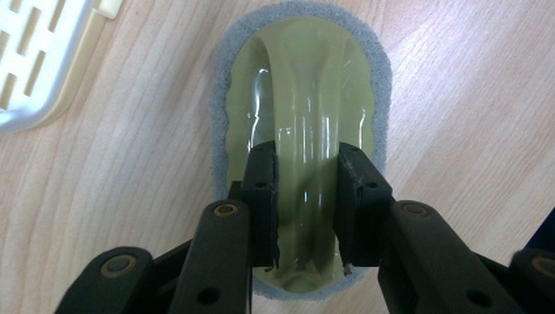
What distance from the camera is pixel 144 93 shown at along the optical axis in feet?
0.471

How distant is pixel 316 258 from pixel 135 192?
0.107 metres

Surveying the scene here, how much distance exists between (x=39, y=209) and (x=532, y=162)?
0.872 ft

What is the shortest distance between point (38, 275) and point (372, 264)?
0.608 ft

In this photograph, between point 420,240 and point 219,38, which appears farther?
point 219,38

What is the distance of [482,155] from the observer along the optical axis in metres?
0.148

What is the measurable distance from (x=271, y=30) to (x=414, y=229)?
0.075 metres

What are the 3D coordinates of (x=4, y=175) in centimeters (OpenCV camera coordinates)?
(-14.6, 1.0, 15.1)

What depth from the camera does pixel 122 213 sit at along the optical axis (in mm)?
154

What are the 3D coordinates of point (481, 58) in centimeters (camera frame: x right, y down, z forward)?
(10.1, -4.9, 14.0)

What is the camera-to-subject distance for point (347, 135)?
0.345ft

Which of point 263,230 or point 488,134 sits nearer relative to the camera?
point 263,230

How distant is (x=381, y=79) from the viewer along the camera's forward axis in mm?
131

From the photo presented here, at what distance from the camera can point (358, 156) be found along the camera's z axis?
0.092m

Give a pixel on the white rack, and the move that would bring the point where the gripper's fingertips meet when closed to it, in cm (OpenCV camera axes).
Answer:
[39,59], offset (-11.8, -5.2, 1.5)

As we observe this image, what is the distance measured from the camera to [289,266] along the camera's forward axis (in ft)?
0.312

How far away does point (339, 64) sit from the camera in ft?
0.310

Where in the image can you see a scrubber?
[301,131]

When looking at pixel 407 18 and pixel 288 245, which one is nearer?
pixel 288 245
